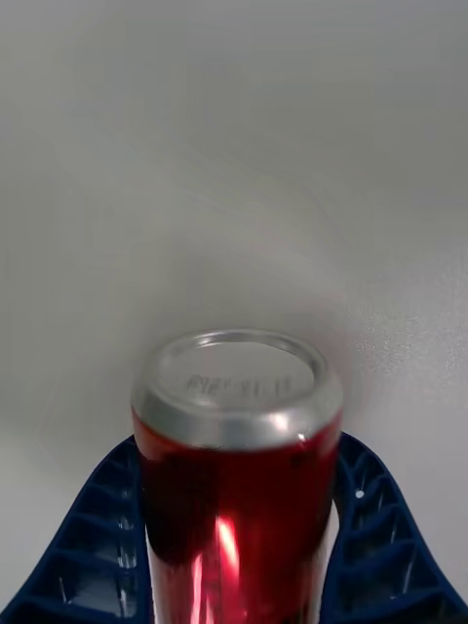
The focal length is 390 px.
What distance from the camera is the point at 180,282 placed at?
0.384ft

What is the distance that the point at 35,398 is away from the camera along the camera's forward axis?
137 millimetres

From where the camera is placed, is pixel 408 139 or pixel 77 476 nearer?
pixel 408 139

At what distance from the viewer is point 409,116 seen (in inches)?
3.77

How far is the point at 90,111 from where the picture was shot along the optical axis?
0.10m

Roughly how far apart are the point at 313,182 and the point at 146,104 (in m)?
0.05

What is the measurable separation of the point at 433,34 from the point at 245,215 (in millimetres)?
61

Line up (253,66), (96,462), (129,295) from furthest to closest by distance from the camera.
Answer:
(96,462) > (129,295) > (253,66)

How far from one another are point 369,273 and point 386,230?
13 mm

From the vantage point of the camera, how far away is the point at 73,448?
143 millimetres

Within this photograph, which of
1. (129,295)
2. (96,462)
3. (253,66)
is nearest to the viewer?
(253,66)

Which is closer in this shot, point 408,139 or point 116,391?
point 408,139

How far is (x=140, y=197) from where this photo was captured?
0.360 ft

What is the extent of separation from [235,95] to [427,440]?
120 mm

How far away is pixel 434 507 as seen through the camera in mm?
134

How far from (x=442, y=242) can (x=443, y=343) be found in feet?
0.10

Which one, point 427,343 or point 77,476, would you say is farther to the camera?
point 77,476

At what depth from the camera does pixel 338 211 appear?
0.10 m

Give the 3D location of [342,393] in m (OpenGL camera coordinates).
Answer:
(0.036, -0.025, -0.123)

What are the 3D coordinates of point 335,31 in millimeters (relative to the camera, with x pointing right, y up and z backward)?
(26, 69, -92)

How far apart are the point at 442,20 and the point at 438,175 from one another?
0.03m

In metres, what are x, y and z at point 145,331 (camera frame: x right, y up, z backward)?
(-0.027, -0.005, -0.124)

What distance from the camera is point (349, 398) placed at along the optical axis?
0.405ft
